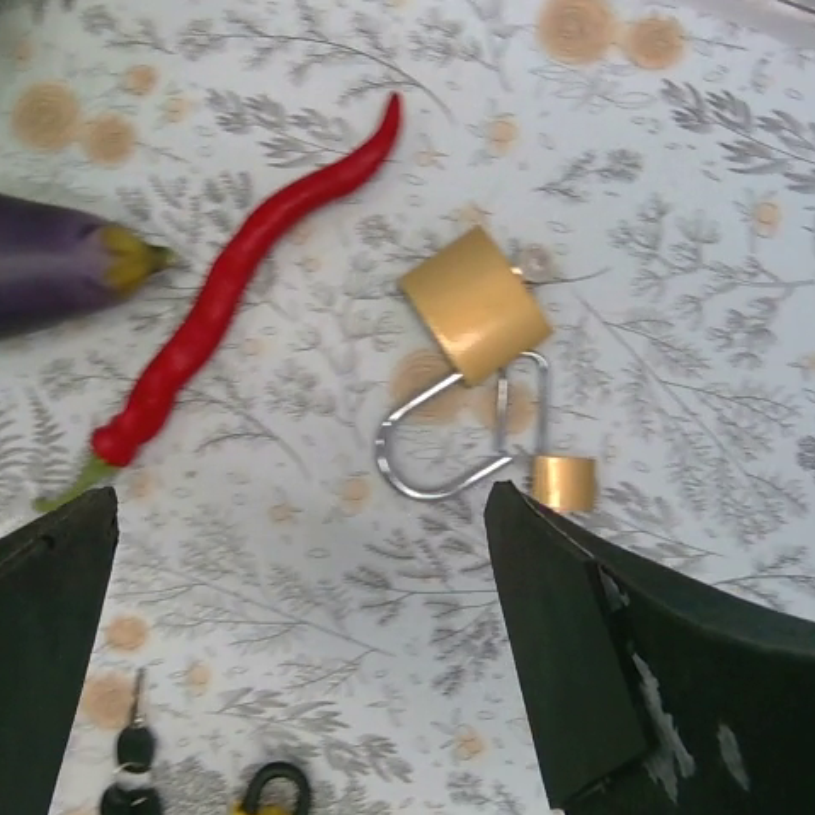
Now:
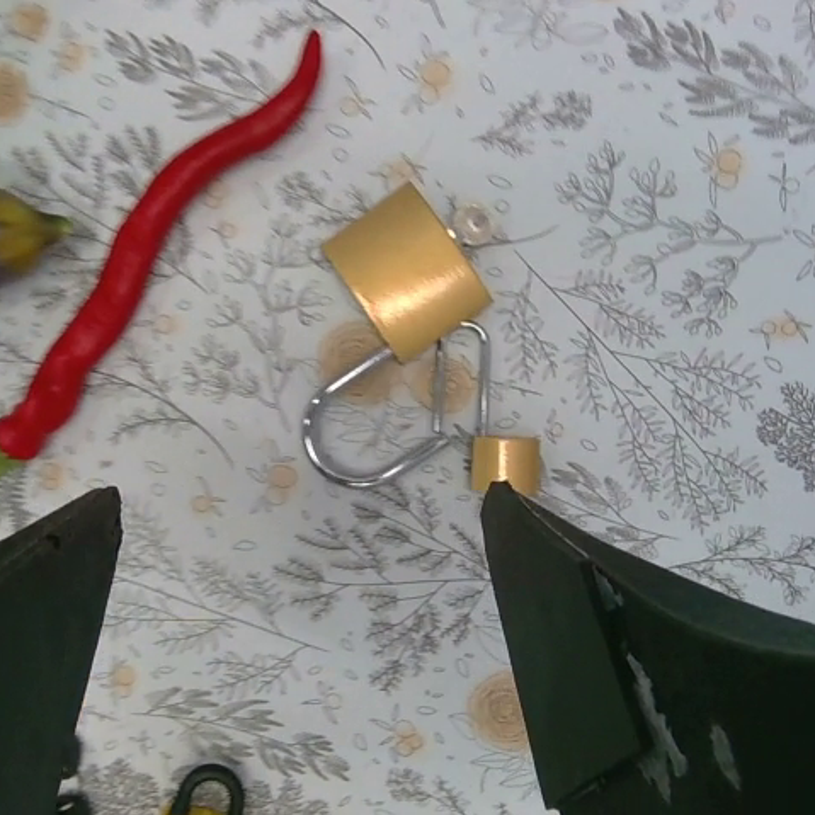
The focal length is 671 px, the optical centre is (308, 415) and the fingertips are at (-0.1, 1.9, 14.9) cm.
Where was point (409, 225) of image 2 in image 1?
[477, 263]
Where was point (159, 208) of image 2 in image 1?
[251, 243]
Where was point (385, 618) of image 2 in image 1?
[448, 625]
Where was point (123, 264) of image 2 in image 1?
[217, 292]
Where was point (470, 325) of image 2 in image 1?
[530, 354]
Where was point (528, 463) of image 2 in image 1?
[584, 482]
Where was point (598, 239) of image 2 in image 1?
[647, 279]
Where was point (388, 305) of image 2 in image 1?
[458, 334]
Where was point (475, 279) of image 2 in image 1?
[536, 313]
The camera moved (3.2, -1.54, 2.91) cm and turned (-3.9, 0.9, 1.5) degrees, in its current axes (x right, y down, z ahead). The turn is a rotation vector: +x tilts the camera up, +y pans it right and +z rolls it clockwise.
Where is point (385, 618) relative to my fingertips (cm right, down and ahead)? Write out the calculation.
Same point in image 1: (448, 625)
Lens distortion: small
With the camera's turn undone = (448, 625) rotated by (3.9, -0.9, -1.5) degrees = (439, 572)
Parallax in x = 439 − 385 = 54 px
Pixels from centre = 439 − 308 = 131 px
Depth = (focal length × move right − pixels from centre × move ahead) ÷ parallax = (671 × 3.2 − 131 × 2.91) ÷ 54 = (2147.2 − 381.21) ÷ 54 = 1765.99 ÷ 54 = 32.7 cm
Right of the camera = (x − centre x) × depth ÷ focal length = (385 − 308) × 32.7 ÷ 671 = 3.8 cm
Down from the camera = (y − centre y) × depth ÷ focal length = (618 − 415) × 32.7 ÷ 671 = 9.9 cm
From the fingertips = (right, down, depth) − fingertips = (3.8, 9.9, 32.7) − (-0.1, 1.9, 14.9) = (3.9, 8.0, 17.8) cm
Would closing now pinch that exact spot? no
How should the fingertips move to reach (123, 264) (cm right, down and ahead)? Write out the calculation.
Same point in image 1: (217, 292)
Lens distortion: small
With the camera's turn undone = (217, 292) rotated by (3.9, -0.9, -1.5) degrees = (201, 246)
Parallax in x = 201 − 123 = 78 px
Pixels from centre = 201 − 308 = -107 px
Depth = (focal length × move right − pixels from centre × move ahead) ÷ parallax = (671 × 3.2 − (-107) × 2.91) ÷ 78 = (2147.2 − (-311.37)) ÷ 78 = 2458.57 ÷ 78 = 31.5 cm
Right of the camera = (x − centre x) × depth ÷ focal length = (123 − 308) × 31.5 ÷ 671 = -8.7 cm
Down from the camera = (y − centre y) × depth ÷ focal length = (264 − 415) × 31.5 ÷ 671 = -7.1 cm
From the fingertips = (right, down, depth) − fingertips = (-8.7, -7.1, 31.5) − (-0.1, 1.9, 14.9) = (-8.6, -9.0, 16.6) cm
Would closing now pinch that exact spot? no
